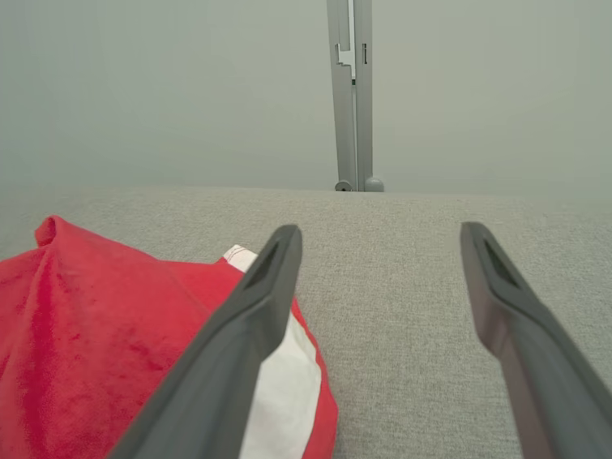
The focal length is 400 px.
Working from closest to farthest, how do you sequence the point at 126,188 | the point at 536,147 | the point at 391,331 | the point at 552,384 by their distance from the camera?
the point at 552,384 < the point at 391,331 < the point at 126,188 < the point at 536,147

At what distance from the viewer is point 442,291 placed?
30.2 cm

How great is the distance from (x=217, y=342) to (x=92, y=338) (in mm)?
144

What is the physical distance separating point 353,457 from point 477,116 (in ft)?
2.114

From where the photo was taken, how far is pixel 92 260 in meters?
0.220

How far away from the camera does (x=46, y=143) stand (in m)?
0.916

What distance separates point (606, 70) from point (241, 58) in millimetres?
647

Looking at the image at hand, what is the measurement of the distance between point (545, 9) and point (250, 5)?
0.496 meters

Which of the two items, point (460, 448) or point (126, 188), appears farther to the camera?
point (126, 188)

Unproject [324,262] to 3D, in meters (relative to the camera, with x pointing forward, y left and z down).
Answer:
(0.348, -0.016, 0.028)

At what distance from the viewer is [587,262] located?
0.318 m

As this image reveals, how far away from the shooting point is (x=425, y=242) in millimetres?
361

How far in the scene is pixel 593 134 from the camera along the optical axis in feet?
2.136

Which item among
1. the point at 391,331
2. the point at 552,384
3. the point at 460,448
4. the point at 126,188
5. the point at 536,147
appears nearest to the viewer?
the point at 552,384

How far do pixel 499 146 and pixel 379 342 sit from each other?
58.5cm

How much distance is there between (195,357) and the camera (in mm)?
76

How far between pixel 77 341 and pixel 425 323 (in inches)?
7.99

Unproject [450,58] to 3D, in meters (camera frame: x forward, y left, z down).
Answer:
(0.647, -0.248, -0.296)

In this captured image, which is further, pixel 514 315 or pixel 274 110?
pixel 274 110

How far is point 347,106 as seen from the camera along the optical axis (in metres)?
0.738

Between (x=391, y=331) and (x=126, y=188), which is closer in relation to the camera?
(x=391, y=331)

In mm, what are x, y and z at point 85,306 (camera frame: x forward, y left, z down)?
(204, 102, 36)

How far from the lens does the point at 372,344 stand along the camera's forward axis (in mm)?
267
